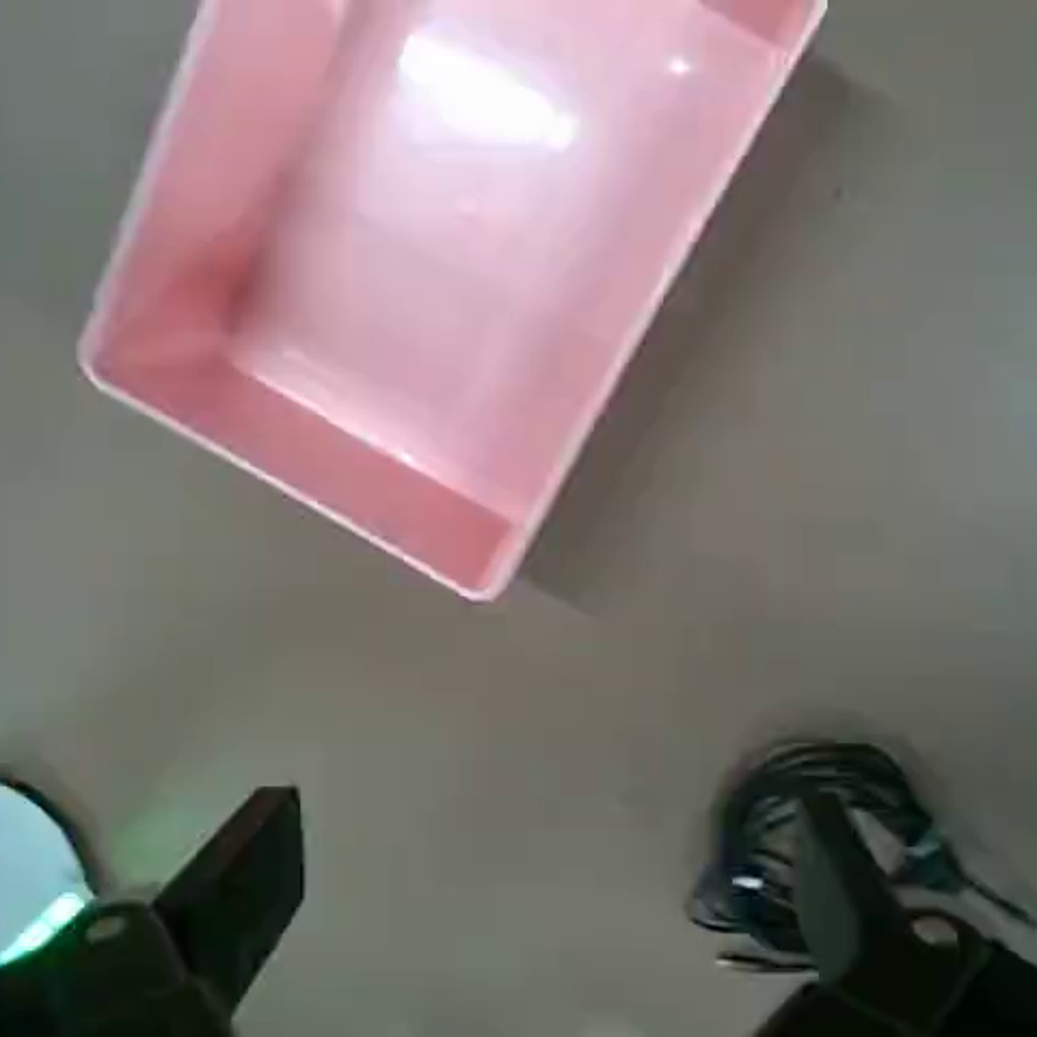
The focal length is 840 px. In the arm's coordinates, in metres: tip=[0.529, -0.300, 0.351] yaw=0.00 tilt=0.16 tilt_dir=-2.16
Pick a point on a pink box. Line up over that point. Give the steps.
Pink box: at (443, 258)
Spot straight below the gripper: (646, 465)
Offset right in the image ≈ -0.115 m
Offset up in the image ≈ 0.117 m
Image right, in the arm's axes = (cos(yaw), sin(yaw)) = (cos(0.00), sin(0.00)) = (1.000, 0.000)
Image up, in the arm's axes = (-sin(yaw), cos(yaw)) = (0.000, 1.000)
Move = offset right × image right + offset up × image up = -0.115 × (1.000, 0.000) + 0.117 × (0.000, 1.000) = (-0.115, 0.117) m
Goal = tip + move = (0.529, -0.300) + (-0.115, 0.117) = (0.414, -0.183) m
Length of the move = √((-0.115)² + 0.117²) = 0.164 m
Already lined up (within 0.02 m)? 0.164 ≥ 0.02, so no
